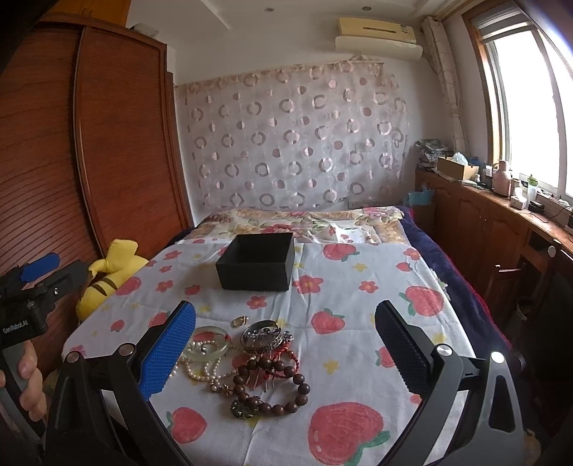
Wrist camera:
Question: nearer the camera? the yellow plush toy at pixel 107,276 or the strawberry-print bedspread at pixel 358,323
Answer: the strawberry-print bedspread

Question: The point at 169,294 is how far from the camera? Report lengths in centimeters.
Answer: 39.4 centimeters

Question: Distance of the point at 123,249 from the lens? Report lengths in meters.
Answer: 0.646 meters

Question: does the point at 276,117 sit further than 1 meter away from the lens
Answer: yes

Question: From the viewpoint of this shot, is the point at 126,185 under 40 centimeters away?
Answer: no

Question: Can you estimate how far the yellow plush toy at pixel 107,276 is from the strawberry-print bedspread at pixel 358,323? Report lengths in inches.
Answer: 32.6 inches

